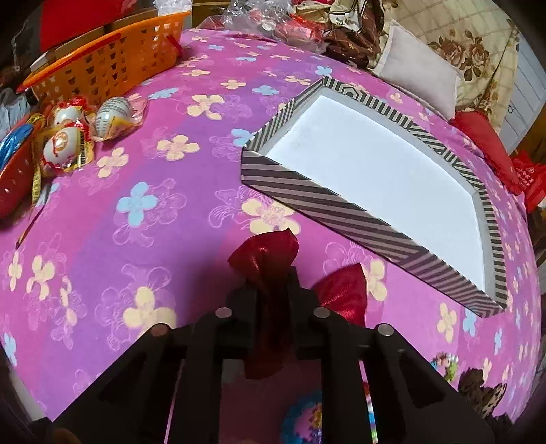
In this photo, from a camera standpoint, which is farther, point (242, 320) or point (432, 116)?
point (432, 116)

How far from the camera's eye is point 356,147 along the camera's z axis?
0.218 meters

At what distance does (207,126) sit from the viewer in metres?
0.201

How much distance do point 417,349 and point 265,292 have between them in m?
0.142

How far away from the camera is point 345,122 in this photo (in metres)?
0.240

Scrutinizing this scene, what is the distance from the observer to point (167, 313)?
0.365 feet

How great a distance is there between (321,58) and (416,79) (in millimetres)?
445

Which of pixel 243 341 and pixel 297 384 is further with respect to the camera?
pixel 297 384

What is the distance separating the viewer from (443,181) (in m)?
0.231

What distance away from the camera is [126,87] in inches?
8.95

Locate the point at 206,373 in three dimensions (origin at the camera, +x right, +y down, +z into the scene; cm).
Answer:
(-1.9, 4.4, 4.9)

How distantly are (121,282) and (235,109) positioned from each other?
20.8 cm

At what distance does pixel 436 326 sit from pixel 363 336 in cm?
13.7

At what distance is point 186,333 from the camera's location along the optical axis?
0.070 meters

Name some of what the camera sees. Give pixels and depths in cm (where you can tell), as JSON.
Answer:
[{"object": "orange basket", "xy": [106, 65]}, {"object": "shiny red bow", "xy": [264, 256], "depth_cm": 11.0}]

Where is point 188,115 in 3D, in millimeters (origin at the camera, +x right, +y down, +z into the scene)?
(-94, -123, 205)

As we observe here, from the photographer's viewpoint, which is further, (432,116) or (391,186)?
(432,116)

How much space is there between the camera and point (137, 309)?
4.24 inches
